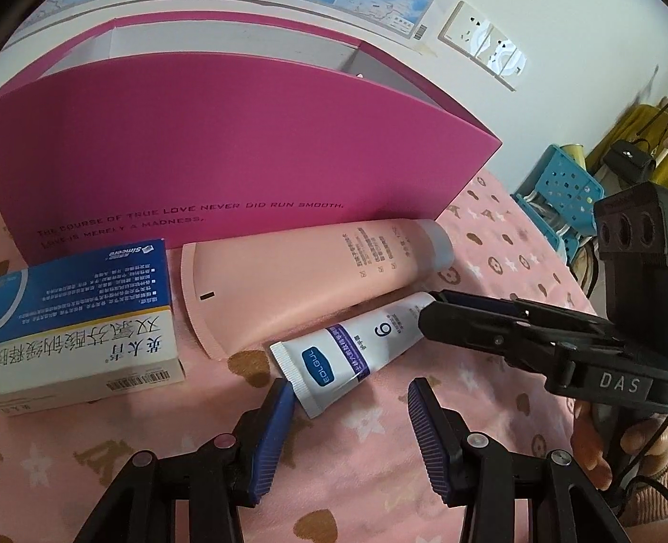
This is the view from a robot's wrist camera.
the spot at (x=476, y=197) range from camera: 14.0 inches.
the spot at (x=439, y=385) range from camera: 5.9 inches.
the spot at (x=488, y=431) range from camera: 5.4 inches.
the spot at (x=474, y=207) range from camera: 13.0 inches.
the spot at (x=514, y=132) range from camera: 22.2 inches.
the spot at (x=371, y=324) range from camera: 5.6 inches.
